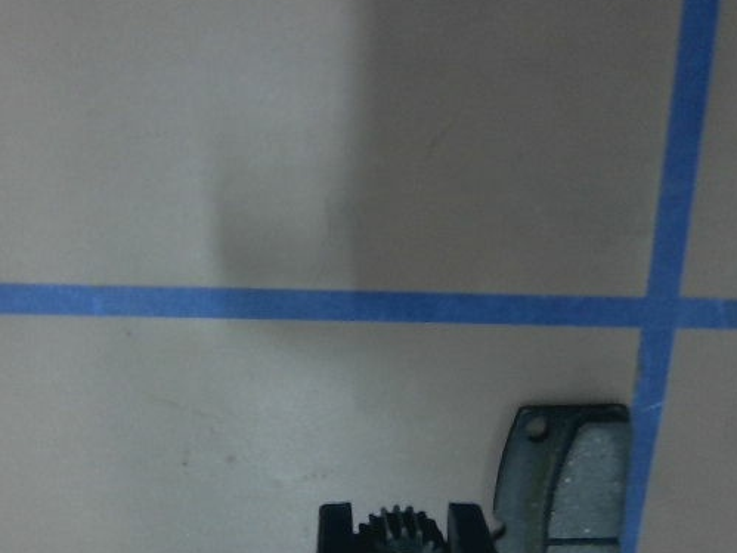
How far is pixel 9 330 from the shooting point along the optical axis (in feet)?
0.681

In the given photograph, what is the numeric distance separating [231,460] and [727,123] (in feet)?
0.593

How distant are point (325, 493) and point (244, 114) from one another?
124 millimetres

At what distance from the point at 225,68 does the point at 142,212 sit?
0.156 feet

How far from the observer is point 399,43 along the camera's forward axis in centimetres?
18.9

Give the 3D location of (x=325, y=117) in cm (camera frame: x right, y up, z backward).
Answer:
(-1.2, 4.5, -19.4)

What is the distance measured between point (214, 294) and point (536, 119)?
10.7 centimetres

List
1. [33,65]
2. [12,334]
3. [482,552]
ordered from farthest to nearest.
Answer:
[12,334]
[33,65]
[482,552]

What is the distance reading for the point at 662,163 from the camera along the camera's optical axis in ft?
0.656

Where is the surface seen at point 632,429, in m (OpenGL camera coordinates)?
(0.085, -0.049, -0.222)

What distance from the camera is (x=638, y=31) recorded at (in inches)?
7.48

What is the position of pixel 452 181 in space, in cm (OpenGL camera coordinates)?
(2.4, 2.7, -19.9)

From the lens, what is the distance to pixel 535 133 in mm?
197

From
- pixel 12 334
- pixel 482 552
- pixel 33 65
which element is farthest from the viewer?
pixel 12 334

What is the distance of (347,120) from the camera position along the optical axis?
194mm

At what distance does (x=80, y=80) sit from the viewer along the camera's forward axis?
0.619 ft

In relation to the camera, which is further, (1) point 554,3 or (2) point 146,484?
(2) point 146,484

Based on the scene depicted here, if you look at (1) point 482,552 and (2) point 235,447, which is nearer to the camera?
(1) point 482,552

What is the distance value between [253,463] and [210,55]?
0.127 metres

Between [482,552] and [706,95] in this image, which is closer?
[482,552]

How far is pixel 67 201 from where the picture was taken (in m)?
0.198

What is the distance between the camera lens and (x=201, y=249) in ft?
0.665

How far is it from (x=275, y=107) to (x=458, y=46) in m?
0.053
